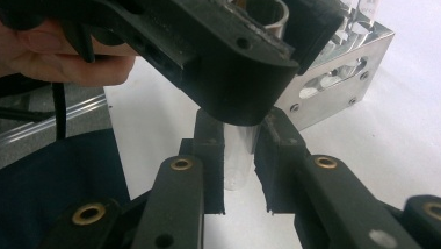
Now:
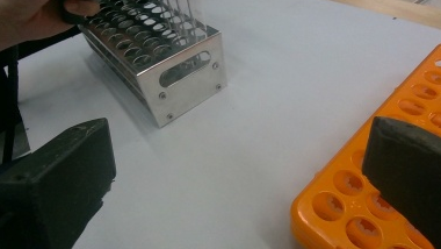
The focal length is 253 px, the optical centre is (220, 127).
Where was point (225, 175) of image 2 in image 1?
hidden
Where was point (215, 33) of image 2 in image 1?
[386, 34]
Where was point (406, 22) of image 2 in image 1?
out of view
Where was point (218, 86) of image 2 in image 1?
[353, 100]
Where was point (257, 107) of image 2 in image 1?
[407, 141]
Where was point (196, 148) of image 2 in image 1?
hidden
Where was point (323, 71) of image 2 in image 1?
out of view
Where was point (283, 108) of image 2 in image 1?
out of view
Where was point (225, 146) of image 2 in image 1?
hidden
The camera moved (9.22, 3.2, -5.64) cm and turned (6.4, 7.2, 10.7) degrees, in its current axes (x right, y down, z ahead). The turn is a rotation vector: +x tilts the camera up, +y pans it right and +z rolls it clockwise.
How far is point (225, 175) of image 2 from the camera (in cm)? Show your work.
Match in image 1: hidden, so can't triangulate
Estimated depth ≈ 23.6 cm
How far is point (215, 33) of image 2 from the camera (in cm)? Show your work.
Match in image 1: (386, 34)
Lens distortion: small
Without the rotation = (386, 34) rotated by (-6.4, -7.2, -10.7) degrees = (324, 47)
Parallax in x = 324 - 215 = 109 px
Pixels from centre = 324 - 220 = 104 px
Depth = (focal length * move right - pixels from centre * move ahead) / parallax = (253 * 9.22 - 104 * (-5.64)) / 109 = (2332.66 - (-586.56)) / 109 = 2919.22 / 109 = 26.8 cm
